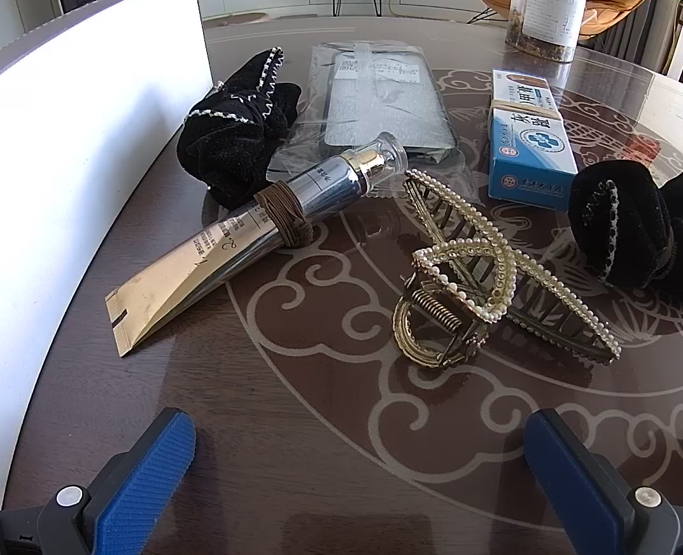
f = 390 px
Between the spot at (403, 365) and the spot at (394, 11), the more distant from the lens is the spot at (394, 11).
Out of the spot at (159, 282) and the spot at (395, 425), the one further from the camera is the spot at (159, 282).
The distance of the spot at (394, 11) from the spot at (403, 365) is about 281.6 cm.
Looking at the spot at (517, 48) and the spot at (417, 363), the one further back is the spot at (517, 48).
